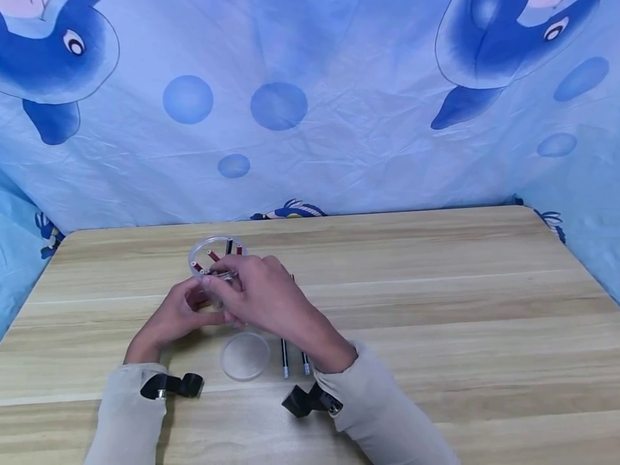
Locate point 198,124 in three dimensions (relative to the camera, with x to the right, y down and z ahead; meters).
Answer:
(-0.173, -0.187, 0.455)

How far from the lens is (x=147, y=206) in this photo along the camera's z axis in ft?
1.918

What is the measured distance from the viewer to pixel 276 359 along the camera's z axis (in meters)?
0.444

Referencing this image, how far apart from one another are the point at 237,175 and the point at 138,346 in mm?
341

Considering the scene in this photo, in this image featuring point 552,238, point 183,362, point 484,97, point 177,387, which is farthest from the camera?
point 552,238

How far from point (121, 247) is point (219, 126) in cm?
34.9

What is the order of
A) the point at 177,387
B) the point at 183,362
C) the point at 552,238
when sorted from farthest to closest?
1. the point at 552,238
2. the point at 183,362
3. the point at 177,387

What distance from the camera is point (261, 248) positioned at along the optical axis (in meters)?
0.590

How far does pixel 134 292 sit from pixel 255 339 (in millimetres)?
242

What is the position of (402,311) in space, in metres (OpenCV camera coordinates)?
(0.156, 0.149, 0.521)

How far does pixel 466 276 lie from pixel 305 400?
1.293ft

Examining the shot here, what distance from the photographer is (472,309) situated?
52.3 centimetres

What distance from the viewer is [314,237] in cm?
62.0

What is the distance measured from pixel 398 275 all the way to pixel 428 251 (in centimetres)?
8.6

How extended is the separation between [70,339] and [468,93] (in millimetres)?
754

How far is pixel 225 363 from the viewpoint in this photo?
1.429ft

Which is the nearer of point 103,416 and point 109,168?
point 103,416

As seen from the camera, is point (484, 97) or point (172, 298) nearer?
point (172, 298)

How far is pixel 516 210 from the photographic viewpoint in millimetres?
679

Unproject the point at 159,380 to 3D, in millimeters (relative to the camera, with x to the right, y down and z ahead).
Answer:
(-189, 208, 367)

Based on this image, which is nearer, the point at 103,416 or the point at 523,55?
the point at 103,416

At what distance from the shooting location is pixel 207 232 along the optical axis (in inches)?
24.72

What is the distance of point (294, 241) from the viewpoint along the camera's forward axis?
2.022ft
